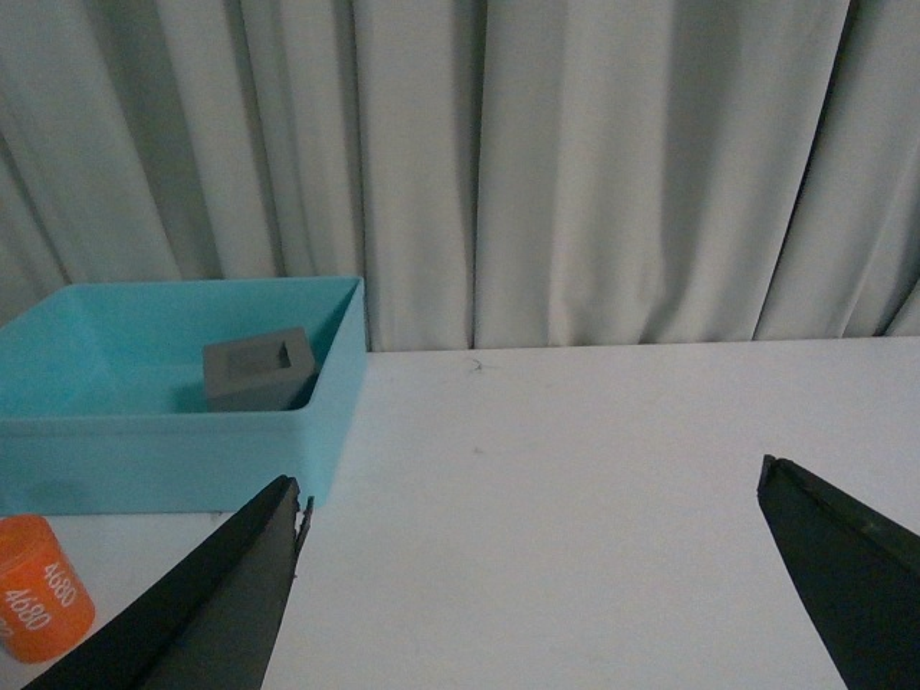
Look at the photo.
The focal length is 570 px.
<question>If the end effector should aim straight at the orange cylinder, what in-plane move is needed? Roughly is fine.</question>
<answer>left by 0.25 m, down by 0.23 m</answer>
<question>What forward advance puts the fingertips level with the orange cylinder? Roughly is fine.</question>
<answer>0.14 m</answer>
